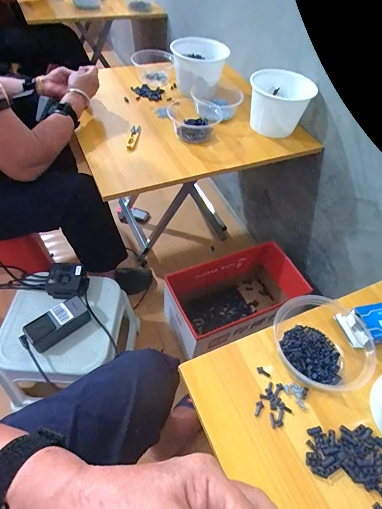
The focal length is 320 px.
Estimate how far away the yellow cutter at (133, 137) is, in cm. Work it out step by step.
Edge pixels: (137, 125), (129, 151)
Real size across the line of sight: about 6.9 cm
Apparent size = sqrt((137 - 129)^2 + (151 - 125)^2) = 27 px
Depth = focal length * real size / apparent size = 320 * 6.9 / 27 = 81.8 cm
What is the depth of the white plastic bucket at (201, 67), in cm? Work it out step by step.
Edge pixels: (170, 51), (230, 51)
Real size across the line of sight: about 17.1 cm
Apparent size = 230 - 170 = 60 px
Depth = focal length * real size / apparent size = 320 * 17.1 / 60 = 91.2 cm
